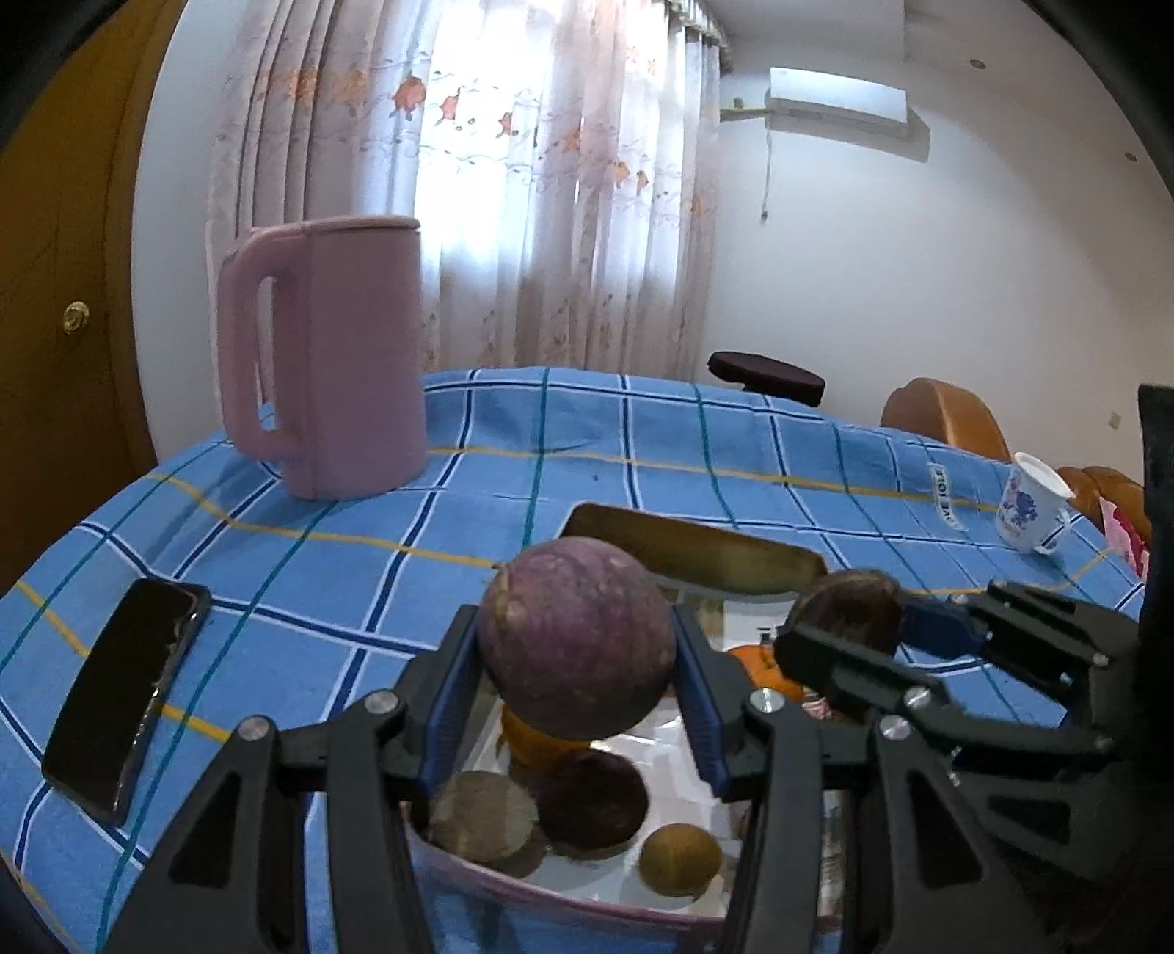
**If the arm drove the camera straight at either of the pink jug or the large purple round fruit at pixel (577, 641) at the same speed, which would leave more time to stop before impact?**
the pink jug

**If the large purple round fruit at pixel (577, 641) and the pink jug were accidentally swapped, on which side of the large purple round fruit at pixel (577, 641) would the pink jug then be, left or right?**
right

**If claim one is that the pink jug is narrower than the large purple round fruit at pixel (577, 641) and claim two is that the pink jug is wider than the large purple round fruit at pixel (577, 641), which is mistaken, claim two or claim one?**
claim one

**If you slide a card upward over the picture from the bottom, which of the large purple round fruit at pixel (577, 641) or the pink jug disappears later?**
the pink jug

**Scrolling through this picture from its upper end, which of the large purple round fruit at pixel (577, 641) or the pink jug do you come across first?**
the pink jug

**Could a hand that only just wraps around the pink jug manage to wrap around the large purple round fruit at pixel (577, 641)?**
yes

